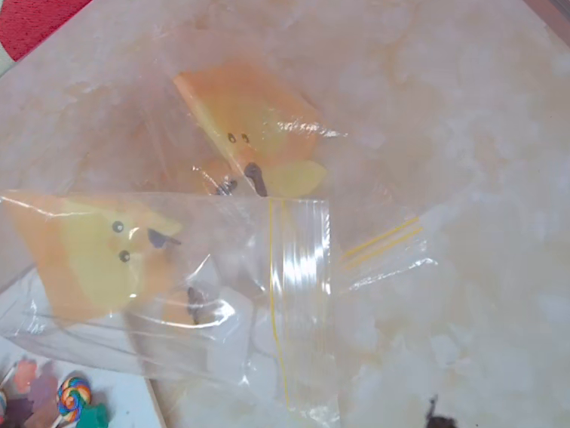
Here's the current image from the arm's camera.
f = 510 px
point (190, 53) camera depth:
41.5 centimetres
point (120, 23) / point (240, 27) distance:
12.7 centimetres
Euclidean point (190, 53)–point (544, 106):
26.1 centimetres
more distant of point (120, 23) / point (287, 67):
point (120, 23)
